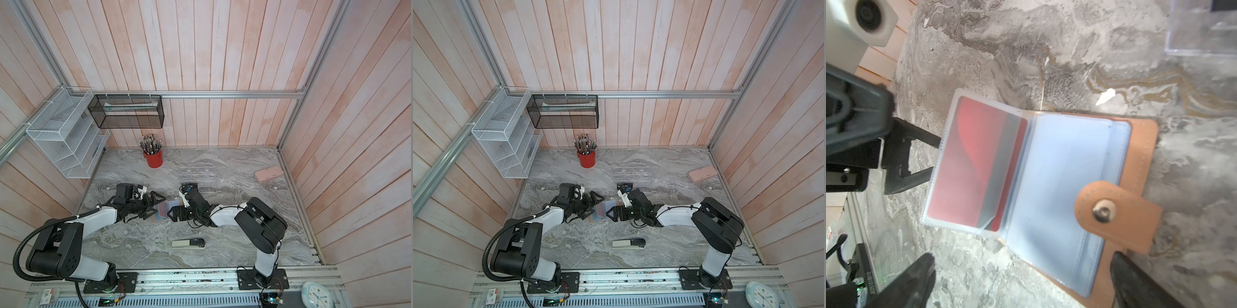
In the gripper frame, the vertical correction needed to align with the red card at 970,166 is 1.1 in up.
The forward offset of the red card at 970,166 from the gripper's fingertips along the tool axis is 2.0 in.
The side-to-side move that centers the gripper on the red card at 970,166 is 1.5 in to the left.
